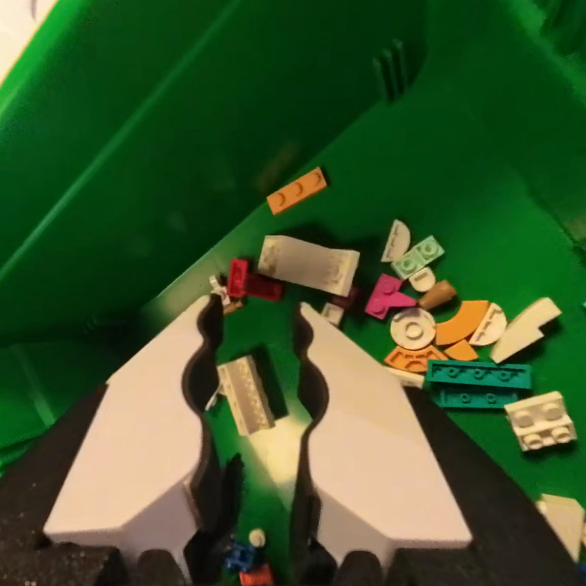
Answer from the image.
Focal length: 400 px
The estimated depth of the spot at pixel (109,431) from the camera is three inches.
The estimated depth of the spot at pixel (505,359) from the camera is six inches.
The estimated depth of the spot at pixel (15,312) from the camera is five inches.
